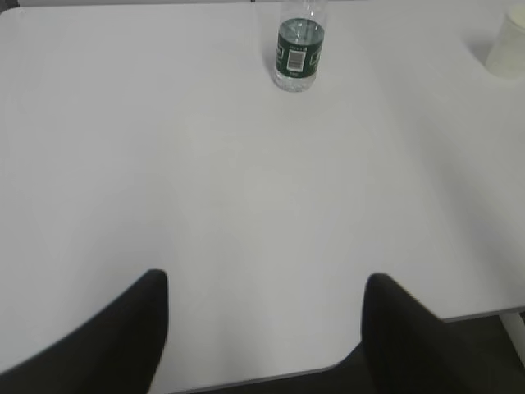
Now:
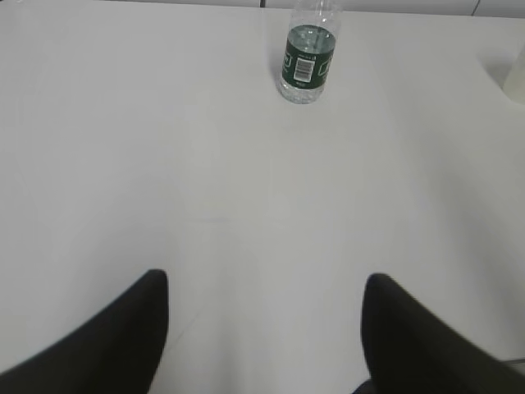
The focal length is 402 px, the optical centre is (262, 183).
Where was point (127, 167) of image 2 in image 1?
[138, 162]
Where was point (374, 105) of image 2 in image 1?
[364, 89]
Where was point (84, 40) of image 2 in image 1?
[86, 44]
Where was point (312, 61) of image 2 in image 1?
[304, 52]
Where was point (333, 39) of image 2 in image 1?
[322, 31]
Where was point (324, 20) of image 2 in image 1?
[312, 13]
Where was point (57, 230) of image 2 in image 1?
[80, 222]
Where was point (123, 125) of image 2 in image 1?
[130, 123]
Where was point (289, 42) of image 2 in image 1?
[280, 35]
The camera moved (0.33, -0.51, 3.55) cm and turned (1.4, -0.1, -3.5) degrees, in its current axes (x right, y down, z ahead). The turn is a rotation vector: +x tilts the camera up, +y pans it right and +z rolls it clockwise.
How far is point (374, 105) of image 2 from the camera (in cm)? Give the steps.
Same point in image 1: (364, 89)
Lens distortion: small
Without the rotation = (364, 89) rotated by (-1.4, 0.1, 3.5) degrees = (369, 106)
Parallax in x = 369 − 374 = -5 px, too small to triangulate
Estimated depth ≈ 54.5 cm
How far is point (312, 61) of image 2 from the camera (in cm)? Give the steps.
Same point in image 1: (304, 52)
Lens distortion: small
Without the rotation = (304, 52) rotated by (-1.4, 0.1, 3.5) degrees = (312, 66)
Parallax in y = 66 − 61 = 5 px, too small to triangulate
Estimated depth ≈ 48.1 cm
